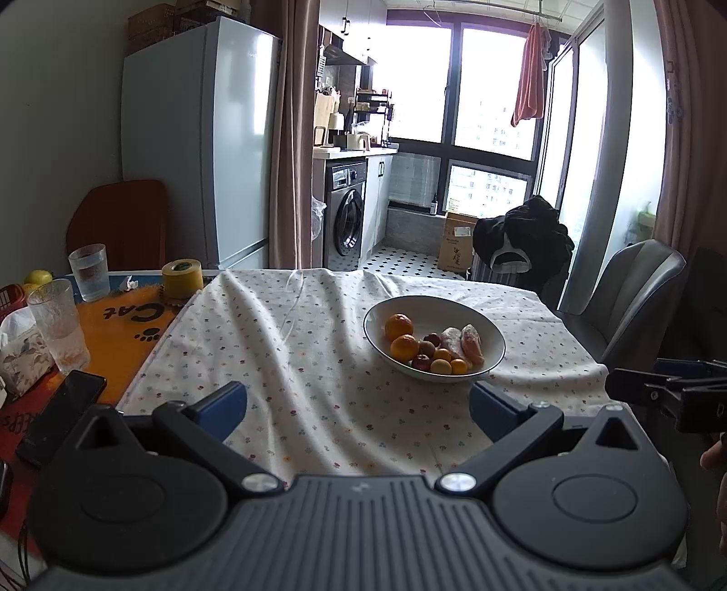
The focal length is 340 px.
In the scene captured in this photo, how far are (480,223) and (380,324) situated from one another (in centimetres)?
106.1

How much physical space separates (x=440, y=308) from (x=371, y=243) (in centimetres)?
229.0

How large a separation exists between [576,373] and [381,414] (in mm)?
327

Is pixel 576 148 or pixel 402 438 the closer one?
pixel 402 438

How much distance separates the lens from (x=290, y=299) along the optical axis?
1.958ft

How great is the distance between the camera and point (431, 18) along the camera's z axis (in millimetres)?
2089

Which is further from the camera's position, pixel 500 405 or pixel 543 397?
pixel 543 397

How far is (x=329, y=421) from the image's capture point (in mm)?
360

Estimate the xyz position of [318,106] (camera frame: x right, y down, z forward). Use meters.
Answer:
(-0.217, -1.061, 1.591)

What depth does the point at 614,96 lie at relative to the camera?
886 mm

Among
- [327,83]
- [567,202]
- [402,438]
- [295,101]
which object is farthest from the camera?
[327,83]

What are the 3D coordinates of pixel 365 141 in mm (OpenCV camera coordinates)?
(44, -1086, 2091)

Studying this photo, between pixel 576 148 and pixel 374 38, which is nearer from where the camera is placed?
pixel 576 148

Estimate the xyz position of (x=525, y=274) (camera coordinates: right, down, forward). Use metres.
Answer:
(0.707, -0.123, 1.307)

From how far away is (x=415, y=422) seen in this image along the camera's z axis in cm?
36.7

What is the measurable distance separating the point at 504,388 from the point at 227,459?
1.421 feet

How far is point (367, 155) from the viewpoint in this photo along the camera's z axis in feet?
6.766

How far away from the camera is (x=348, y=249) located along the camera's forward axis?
2.205 metres

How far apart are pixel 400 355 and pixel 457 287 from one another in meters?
0.324

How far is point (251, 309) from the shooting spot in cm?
53.3

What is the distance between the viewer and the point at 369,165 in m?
2.275

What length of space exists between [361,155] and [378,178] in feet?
1.781

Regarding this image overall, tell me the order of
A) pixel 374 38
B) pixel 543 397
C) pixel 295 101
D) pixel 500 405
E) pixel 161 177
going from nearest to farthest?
pixel 500 405, pixel 543 397, pixel 161 177, pixel 295 101, pixel 374 38
